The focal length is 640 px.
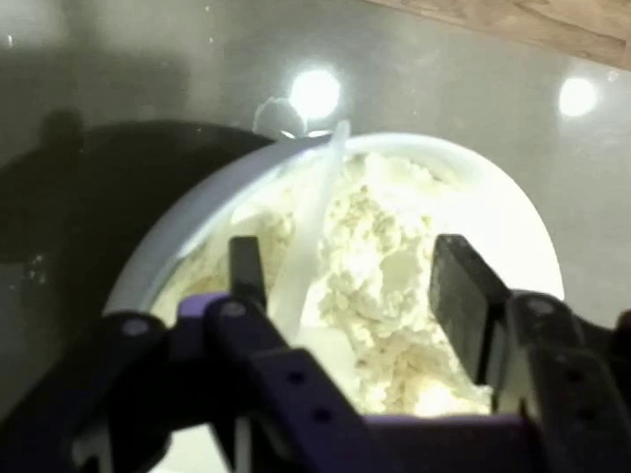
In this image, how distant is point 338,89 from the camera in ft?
0.815

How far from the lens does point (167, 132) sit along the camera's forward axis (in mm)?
215

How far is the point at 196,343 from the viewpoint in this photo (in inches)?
4.77

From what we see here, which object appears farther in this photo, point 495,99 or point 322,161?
point 495,99

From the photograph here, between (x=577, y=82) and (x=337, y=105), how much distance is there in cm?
13.6

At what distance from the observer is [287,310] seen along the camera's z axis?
0.179 metres

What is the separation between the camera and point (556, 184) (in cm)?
32.8

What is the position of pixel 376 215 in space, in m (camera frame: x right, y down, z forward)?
(0.017, -0.006, 0.190)

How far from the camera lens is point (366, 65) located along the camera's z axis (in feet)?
0.830

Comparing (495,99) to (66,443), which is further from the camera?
(495,99)

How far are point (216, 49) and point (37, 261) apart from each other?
9.4 cm

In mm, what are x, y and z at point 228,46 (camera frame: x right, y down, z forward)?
(-30, -66, 220)

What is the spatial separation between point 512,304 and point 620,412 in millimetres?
40

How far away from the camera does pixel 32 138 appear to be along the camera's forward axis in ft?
0.626

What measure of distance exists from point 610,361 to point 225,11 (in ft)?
0.523

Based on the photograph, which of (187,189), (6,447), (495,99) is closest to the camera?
(6,447)

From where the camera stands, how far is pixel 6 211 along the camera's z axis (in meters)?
0.191

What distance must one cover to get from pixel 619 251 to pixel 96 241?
0.282 m

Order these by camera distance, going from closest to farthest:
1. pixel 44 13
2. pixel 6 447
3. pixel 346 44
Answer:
pixel 6 447, pixel 44 13, pixel 346 44

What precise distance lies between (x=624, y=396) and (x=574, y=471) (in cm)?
5.1

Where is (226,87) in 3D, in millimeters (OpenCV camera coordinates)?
(-31, -53, 223)

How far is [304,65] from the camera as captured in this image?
238mm
